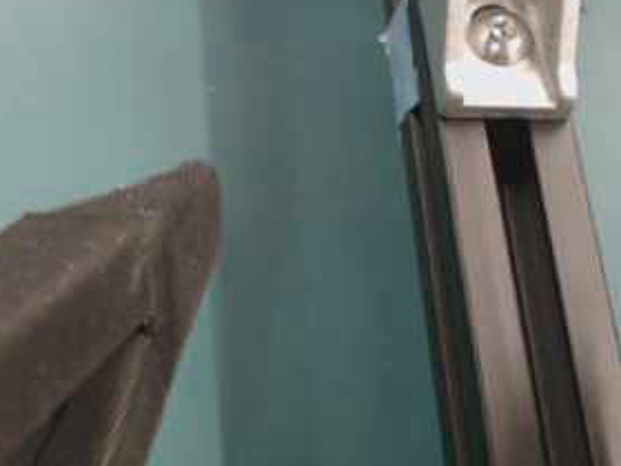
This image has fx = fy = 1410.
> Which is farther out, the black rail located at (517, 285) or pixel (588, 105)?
Pixel (588, 105).
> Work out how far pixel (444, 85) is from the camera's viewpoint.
Around 0.186 meters.
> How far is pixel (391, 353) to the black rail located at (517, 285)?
Around 0.035 meters.
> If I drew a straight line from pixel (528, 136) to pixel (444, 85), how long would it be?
Around 0.014 meters.
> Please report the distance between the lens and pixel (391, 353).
Around 0.211 meters.
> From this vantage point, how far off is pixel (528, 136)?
Around 0.190 meters.
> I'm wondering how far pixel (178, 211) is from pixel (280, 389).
Around 0.063 meters.
